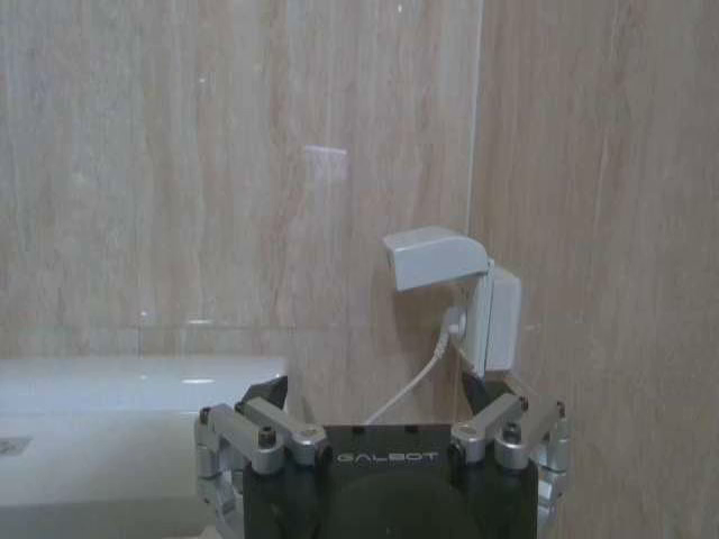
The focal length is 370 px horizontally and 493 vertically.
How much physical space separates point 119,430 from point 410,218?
35.8 cm

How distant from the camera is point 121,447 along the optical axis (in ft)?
1.085

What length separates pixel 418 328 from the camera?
1.579ft

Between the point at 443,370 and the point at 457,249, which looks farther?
the point at 443,370

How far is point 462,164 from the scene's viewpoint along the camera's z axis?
46.7 cm

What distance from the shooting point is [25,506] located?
1.040 ft

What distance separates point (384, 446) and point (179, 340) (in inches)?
15.70

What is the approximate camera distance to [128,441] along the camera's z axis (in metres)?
0.333

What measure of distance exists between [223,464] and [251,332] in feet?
1.053

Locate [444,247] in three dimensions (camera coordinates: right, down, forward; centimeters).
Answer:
(7.9, -2.2, 35.2)

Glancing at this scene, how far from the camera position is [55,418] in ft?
1.119

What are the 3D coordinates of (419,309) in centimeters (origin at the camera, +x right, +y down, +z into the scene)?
(7.5, 3.2, 47.9)

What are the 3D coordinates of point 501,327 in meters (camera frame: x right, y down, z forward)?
(0.140, 0.038, 0.365)

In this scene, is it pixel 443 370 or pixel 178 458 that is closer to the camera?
pixel 178 458

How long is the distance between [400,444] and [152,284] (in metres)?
0.421

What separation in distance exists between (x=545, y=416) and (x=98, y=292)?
50.2 cm

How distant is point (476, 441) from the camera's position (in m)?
0.125

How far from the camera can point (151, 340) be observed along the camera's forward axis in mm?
451

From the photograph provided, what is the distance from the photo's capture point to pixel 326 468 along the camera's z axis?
0.409ft

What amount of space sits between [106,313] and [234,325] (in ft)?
0.515
